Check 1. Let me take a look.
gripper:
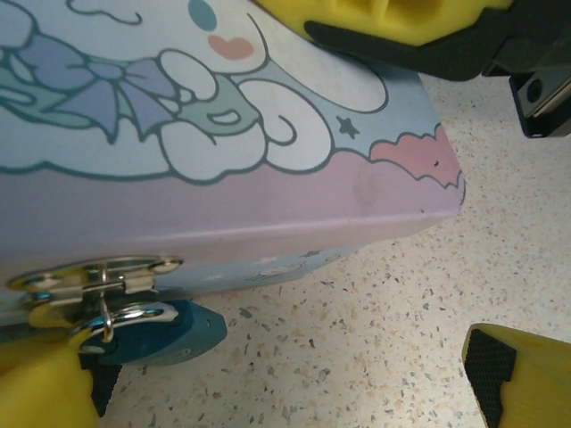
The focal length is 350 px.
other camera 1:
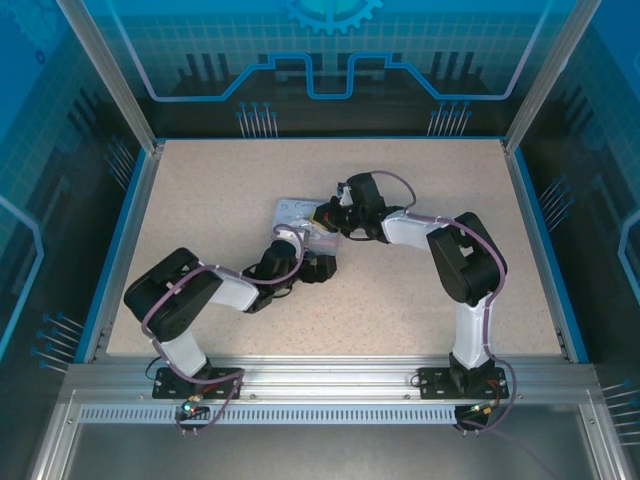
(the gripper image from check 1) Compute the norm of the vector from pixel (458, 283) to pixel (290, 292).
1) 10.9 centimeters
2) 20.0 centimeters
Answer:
1
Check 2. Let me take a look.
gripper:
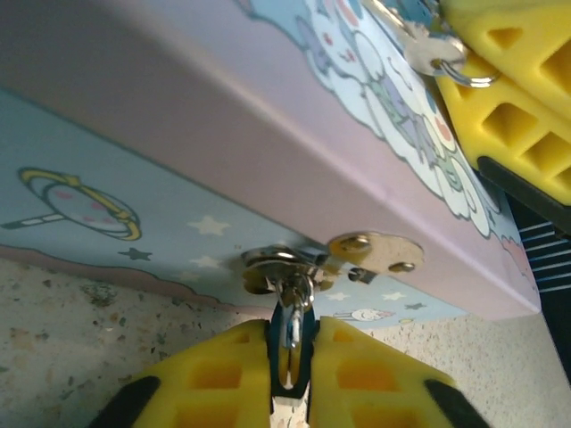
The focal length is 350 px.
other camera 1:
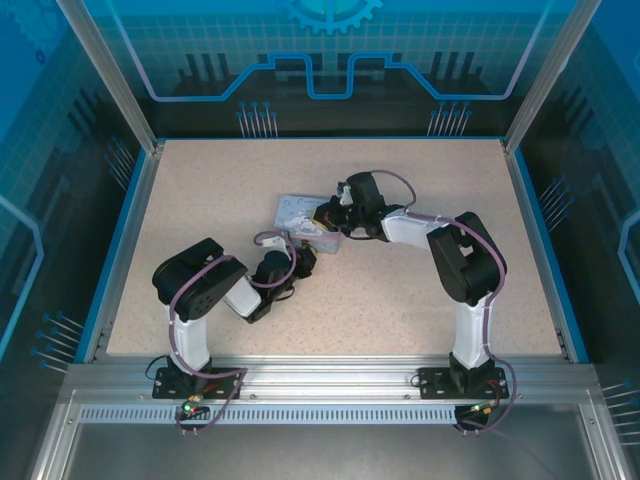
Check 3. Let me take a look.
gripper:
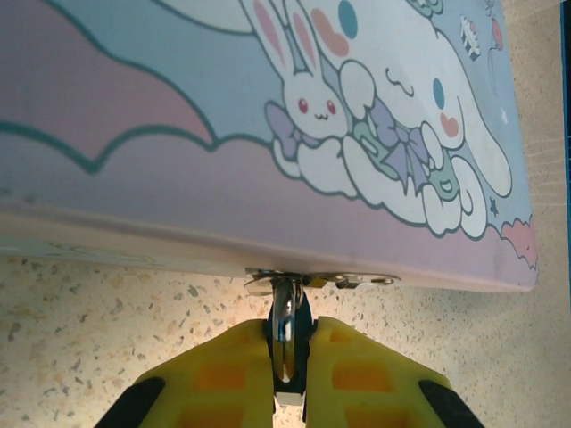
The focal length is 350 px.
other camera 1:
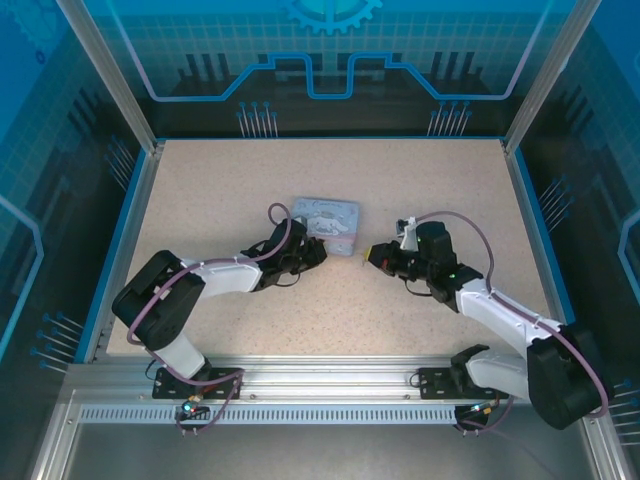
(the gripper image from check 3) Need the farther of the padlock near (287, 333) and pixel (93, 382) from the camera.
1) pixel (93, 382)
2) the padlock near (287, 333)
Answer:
1
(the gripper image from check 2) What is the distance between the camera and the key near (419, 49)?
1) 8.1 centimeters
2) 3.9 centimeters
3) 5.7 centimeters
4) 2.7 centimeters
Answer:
1
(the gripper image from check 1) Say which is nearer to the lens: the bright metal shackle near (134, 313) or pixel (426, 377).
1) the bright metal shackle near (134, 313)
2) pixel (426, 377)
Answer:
1
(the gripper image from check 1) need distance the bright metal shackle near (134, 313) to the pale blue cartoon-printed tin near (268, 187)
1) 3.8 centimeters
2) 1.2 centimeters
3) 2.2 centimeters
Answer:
1
